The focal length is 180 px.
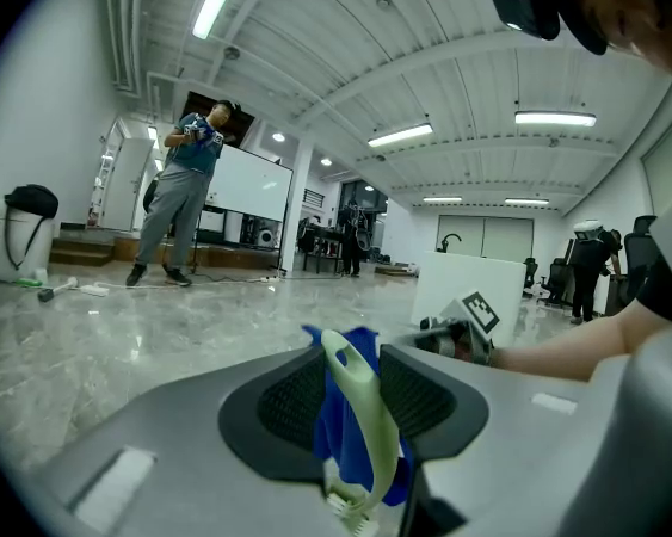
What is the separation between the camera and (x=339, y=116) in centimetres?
249.0

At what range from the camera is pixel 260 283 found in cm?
192.5

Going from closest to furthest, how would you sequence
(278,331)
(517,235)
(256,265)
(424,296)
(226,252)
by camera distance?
1. (278,331)
2. (424,296)
3. (226,252)
4. (256,265)
5. (517,235)

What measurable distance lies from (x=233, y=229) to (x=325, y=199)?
358.5cm

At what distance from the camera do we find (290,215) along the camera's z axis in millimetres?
3067

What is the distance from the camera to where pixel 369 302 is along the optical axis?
1772 mm

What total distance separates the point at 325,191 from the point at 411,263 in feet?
12.092

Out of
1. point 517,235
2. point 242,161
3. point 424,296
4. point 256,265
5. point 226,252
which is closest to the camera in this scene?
point 424,296

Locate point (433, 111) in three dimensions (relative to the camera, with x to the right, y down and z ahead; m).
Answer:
(1.448, -2.399, 1.942)

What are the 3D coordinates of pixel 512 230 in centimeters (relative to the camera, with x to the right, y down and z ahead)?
(514.9, -107.1, 380.1)

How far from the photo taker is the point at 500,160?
2.444 metres

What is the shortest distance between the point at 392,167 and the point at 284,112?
9.130 feet

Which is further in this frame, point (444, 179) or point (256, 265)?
point (444, 179)

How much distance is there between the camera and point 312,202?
5675 mm

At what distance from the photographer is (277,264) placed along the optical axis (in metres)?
2.833

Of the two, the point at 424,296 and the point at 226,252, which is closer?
the point at 424,296

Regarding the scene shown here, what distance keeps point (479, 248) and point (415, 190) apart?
2.669 meters

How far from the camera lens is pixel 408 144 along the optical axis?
2.992 meters

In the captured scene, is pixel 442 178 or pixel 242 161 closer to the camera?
pixel 242 161

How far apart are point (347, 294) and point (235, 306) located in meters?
1.196

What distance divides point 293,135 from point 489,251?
600.1 cm

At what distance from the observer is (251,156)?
7.151 feet

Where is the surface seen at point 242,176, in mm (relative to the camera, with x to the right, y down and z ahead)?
(-1297, -1253, 2174)
